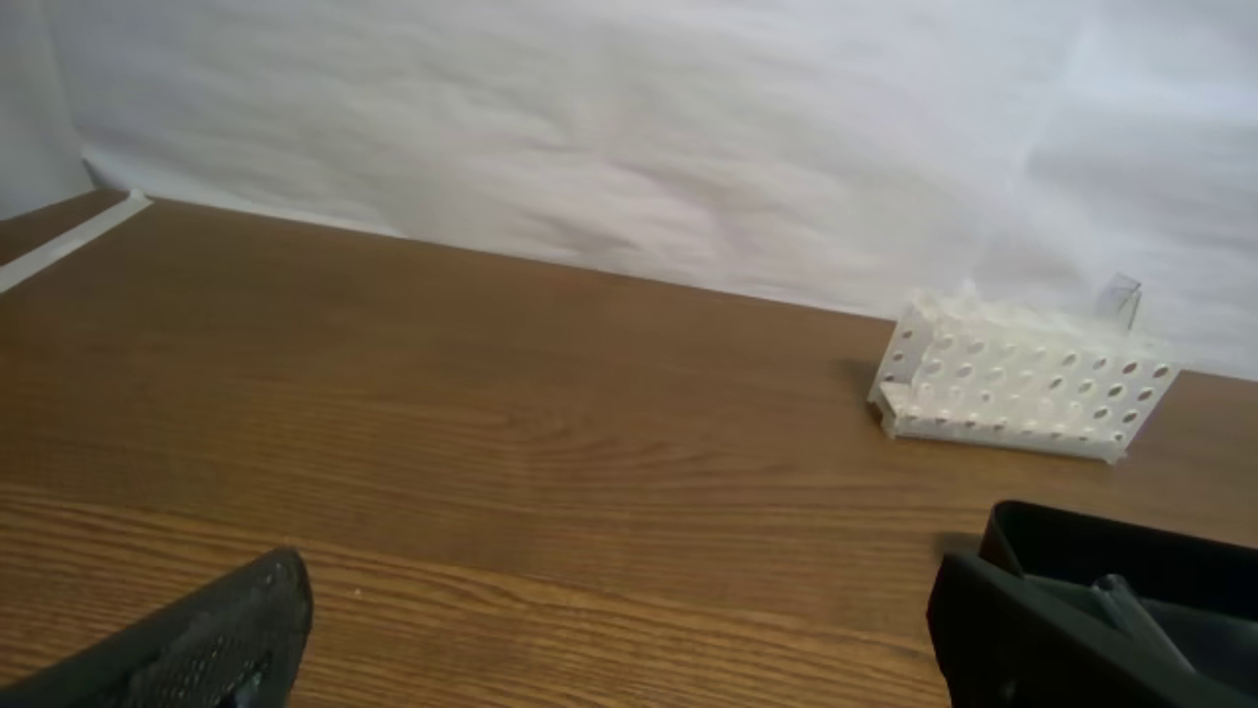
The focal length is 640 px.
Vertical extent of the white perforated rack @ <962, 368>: 90mm.
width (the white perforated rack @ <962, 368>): 101mm.
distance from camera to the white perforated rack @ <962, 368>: 439mm.
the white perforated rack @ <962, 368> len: 189mm.
